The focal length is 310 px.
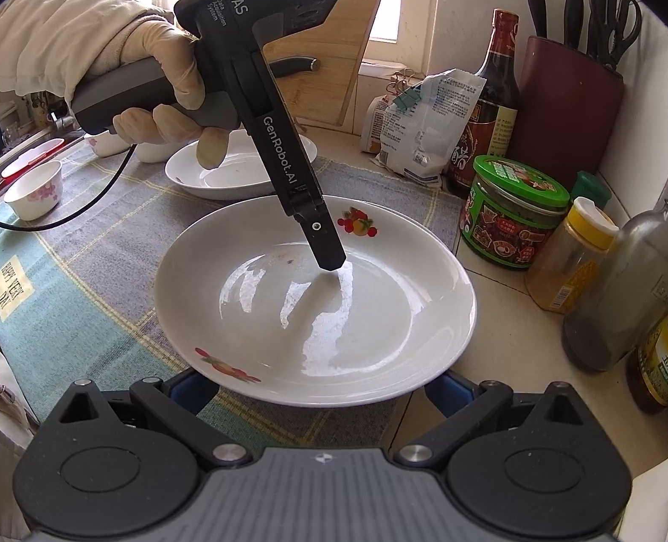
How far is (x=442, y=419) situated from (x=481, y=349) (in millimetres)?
65

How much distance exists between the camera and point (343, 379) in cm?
13.7

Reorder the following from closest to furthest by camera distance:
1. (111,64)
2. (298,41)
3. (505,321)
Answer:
1. (111,64)
2. (505,321)
3. (298,41)

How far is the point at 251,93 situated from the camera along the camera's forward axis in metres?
0.127

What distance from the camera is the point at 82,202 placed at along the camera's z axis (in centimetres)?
32.4

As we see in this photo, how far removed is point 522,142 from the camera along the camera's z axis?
294mm

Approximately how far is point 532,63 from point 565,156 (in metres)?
0.112

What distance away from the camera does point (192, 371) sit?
105mm

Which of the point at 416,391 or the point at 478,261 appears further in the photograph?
the point at 478,261

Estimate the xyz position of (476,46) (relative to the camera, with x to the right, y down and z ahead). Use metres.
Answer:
(0.200, -0.314, 0.324)

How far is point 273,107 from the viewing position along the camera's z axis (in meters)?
0.128

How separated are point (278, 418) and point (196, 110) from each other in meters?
0.192

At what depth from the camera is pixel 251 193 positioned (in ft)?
0.984

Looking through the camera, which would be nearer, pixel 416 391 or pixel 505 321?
pixel 416 391

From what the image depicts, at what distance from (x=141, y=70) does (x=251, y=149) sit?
0.266 m

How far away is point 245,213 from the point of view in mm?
200

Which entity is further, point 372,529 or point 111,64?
point 111,64

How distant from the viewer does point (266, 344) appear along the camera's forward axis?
151 mm

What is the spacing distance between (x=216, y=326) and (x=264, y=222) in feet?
0.274

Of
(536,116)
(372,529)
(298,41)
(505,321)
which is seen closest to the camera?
(372,529)

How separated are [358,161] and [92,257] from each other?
348mm

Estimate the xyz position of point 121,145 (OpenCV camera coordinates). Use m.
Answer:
(-0.363, -0.223, 0.424)

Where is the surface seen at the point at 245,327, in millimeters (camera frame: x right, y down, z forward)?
(-45, 29, 157)
